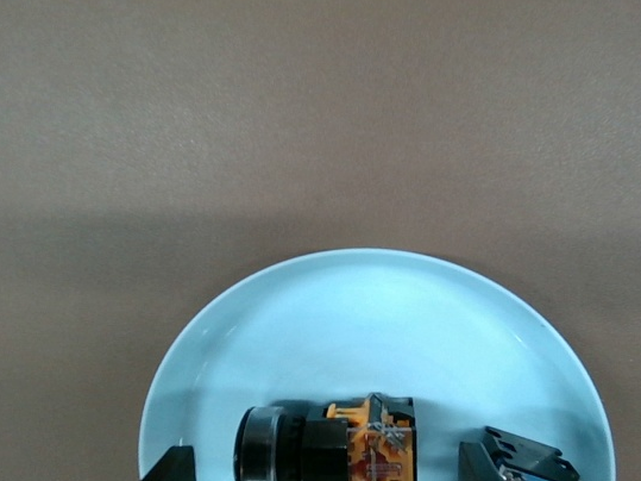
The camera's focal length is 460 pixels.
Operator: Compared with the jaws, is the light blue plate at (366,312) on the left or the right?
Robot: Right.
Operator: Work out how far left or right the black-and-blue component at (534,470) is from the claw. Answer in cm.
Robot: Right by 7.4 centimetres.
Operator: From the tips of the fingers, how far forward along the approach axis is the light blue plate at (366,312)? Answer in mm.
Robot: 22 millimetres.
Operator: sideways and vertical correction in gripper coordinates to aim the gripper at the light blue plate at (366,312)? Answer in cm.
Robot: Right by 1.4 centimetres, then up by 4.8 centimetres.
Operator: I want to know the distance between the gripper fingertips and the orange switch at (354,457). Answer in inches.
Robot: 0.4 inches.
